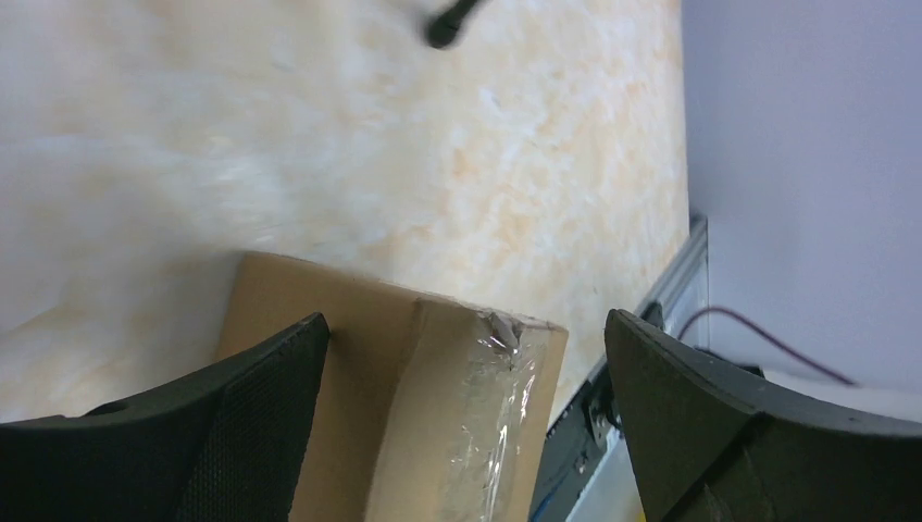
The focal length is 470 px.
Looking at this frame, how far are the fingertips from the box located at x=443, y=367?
1.6 cm

